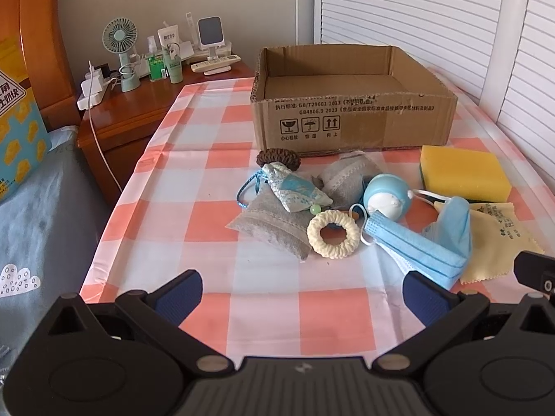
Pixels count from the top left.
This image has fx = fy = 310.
Suppose a camera move to centre the blue-and-white round plush is too large. Which side of centre will the blue-and-white round plush end up on, left or right?
left
Which half of the picture (left or right) would you mask so that the yellow sponge disappears?
right
If a detector's box slid from the cream scrunchie at pixel (339,218) onto the yellow sponge by mistake, did it slide left or right?
right
Which of the brown scrunchie at pixel (284,156) or the blue-and-white round plush would come nearer the other if slid rightward in the camera's view?
the brown scrunchie
